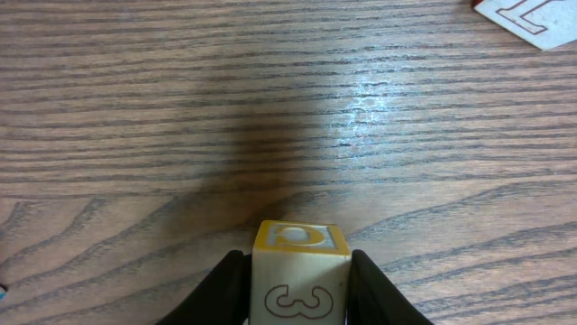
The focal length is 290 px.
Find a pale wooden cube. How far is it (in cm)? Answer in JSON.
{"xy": [301, 252], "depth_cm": 8.2}
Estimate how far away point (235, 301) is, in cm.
7.5
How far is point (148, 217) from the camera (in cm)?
11.6
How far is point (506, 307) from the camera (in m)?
0.12
